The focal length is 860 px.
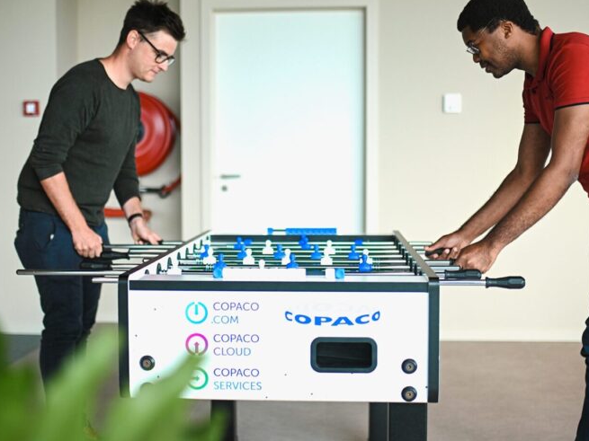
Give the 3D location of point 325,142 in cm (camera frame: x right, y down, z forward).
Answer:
(19, -48, 532)

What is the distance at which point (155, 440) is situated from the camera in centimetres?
48

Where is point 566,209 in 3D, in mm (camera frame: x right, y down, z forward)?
(1621, -65, 5190)

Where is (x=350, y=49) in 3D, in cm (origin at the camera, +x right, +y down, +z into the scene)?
(34, -104, 527)

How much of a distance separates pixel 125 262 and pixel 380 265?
2.62ft

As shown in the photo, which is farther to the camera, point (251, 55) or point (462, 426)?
point (251, 55)

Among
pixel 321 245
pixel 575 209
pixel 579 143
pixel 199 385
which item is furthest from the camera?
pixel 575 209

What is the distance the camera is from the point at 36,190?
2939 mm

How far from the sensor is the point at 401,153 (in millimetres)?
5247

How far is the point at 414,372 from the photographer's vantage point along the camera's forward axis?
6.72 feet

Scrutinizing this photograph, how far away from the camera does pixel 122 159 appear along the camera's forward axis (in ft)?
10.4

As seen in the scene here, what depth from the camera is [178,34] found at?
2964mm

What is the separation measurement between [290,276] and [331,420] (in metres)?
1.68

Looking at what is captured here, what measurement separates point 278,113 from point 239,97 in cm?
26

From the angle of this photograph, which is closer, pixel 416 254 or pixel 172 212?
pixel 416 254

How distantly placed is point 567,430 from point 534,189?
4.69ft

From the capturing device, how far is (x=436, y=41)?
5.20 m

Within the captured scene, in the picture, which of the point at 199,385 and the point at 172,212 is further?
the point at 172,212

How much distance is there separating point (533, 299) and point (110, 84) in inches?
127

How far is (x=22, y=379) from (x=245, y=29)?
5.00m

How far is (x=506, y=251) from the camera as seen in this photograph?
205 inches

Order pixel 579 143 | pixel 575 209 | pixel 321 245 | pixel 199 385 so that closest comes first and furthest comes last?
pixel 199 385, pixel 579 143, pixel 321 245, pixel 575 209

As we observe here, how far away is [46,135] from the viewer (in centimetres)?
280
